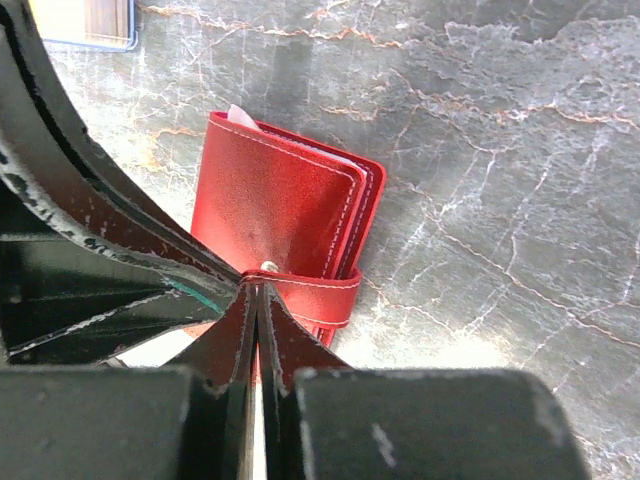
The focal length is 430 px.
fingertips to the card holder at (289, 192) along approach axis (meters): 0.033
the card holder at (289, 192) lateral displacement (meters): right by 0.011
